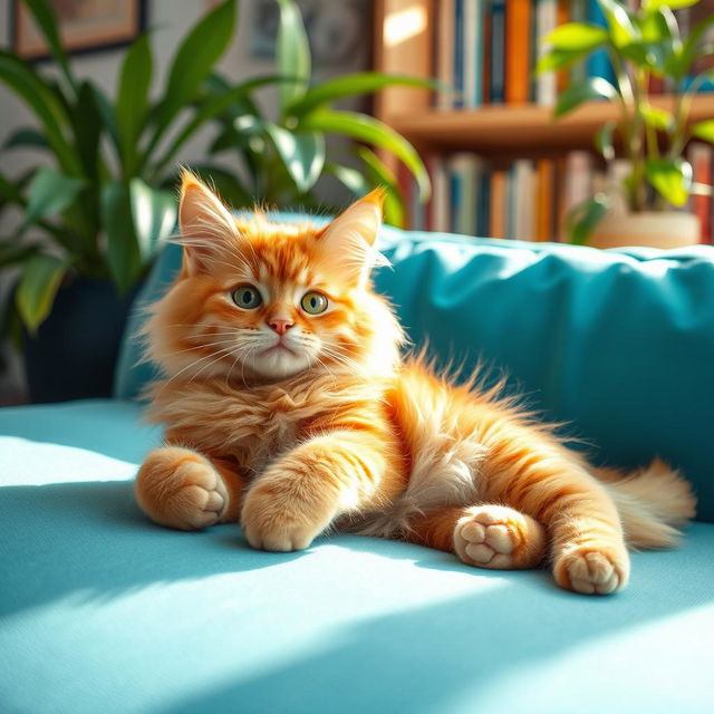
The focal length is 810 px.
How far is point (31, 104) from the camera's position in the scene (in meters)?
2.17

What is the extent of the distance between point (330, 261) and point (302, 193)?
3.56ft

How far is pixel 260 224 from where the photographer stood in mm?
1117

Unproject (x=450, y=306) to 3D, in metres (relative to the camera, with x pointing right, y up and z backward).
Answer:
(0.14, 0.08, -1.26)

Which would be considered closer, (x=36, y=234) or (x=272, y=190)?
(x=272, y=190)

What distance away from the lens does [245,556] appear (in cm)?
76

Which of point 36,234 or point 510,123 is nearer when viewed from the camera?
point 510,123

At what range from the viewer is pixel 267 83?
2.12m

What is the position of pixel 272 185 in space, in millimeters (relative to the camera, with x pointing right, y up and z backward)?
(-250, 509, -2404)

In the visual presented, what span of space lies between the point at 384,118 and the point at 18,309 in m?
1.25

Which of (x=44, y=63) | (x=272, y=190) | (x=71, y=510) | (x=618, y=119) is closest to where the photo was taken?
(x=71, y=510)

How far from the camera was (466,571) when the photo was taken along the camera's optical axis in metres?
0.76

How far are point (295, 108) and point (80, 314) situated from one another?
2.65ft

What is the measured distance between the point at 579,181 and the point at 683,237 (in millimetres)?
496

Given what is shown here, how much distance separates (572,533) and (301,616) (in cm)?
29

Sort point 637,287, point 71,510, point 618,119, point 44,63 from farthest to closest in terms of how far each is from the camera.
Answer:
point 44,63, point 618,119, point 637,287, point 71,510

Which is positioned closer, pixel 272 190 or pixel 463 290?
pixel 463 290

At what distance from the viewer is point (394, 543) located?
2.87 ft

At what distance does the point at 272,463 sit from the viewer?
94 centimetres

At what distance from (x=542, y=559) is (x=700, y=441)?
13.6 inches

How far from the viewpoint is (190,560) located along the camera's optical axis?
738mm

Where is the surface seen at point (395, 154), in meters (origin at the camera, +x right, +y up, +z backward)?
(0.11, 0.57, -2.28)

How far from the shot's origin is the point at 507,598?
68cm
